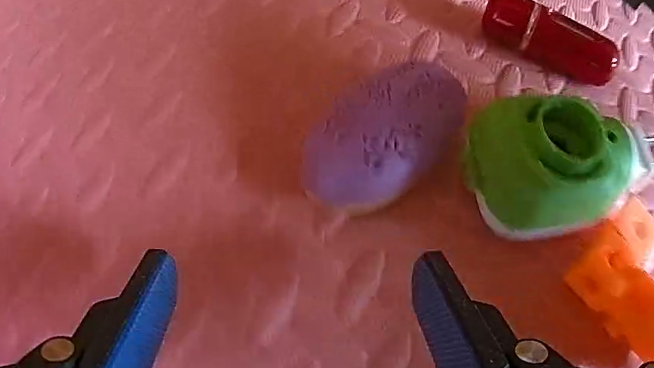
I want the one farther from the camera, the purple oval block or the pink foam mat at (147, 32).
I think the pink foam mat.
width check, the purple oval block vs 0.97 inches: is it wider
Yes or no?
yes
